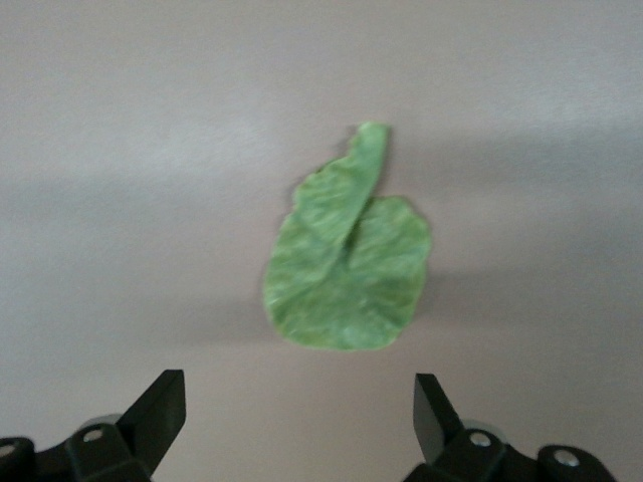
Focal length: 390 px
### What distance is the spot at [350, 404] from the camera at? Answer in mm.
It's about 281 millimeters away.

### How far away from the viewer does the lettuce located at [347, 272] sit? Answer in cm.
It's roughly 25.3 centimeters from the lens.

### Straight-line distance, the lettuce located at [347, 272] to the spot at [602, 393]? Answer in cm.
19.3 centimeters or so.

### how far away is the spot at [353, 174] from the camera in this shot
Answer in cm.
Approximately 23.0 centimeters.

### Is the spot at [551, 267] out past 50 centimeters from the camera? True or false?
False

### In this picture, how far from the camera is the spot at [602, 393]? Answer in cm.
Estimated at 26.3 centimeters.

